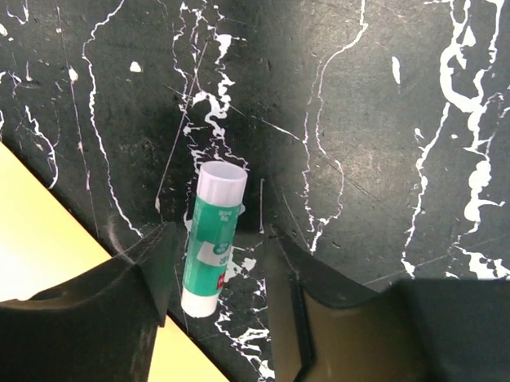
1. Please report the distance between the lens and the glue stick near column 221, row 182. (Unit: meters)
Its depth is about 0.140 m.
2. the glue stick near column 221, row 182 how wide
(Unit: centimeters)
It measures about 1.8 cm.
